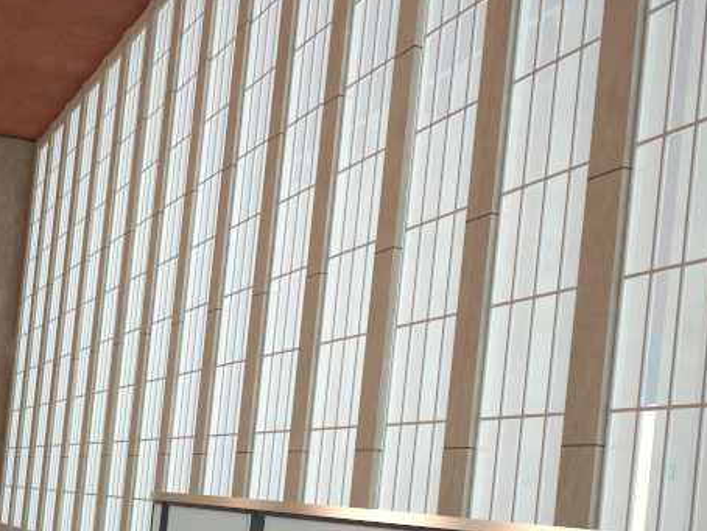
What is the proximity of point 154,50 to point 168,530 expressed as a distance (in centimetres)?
3270

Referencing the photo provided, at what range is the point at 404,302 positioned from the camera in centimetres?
2380

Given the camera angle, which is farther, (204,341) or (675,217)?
(204,341)

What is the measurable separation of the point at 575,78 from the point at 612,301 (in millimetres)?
3641

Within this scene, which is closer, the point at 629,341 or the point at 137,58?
the point at 629,341

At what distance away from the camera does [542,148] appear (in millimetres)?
20410

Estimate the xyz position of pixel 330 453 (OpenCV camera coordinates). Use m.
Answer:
(-0.40, 3.49, 25.65)

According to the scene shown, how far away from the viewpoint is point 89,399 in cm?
4496

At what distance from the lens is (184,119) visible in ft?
128

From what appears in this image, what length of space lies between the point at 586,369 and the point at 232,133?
17760 millimetres

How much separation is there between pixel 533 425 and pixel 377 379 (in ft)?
16.7

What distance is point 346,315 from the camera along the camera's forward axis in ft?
85.2

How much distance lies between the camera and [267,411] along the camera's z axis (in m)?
29.2

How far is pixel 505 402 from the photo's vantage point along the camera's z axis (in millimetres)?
20068

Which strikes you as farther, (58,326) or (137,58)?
(58,326)

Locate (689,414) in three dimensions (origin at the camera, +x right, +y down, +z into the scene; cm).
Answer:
(381, 173, 1620)

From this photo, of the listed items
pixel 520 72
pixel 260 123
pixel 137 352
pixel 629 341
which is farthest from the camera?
pixel 137 352

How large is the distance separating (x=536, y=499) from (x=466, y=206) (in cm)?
533

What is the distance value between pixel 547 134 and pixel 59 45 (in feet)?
107

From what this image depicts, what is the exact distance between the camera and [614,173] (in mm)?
18304

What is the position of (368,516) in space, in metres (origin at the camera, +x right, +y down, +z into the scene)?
(0.11, 1.74, 9.56)

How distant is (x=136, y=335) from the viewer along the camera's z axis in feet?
134

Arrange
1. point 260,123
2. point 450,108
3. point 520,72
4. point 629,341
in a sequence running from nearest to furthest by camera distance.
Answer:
point 629,341
point 520,72
point 450,108
point 260,123
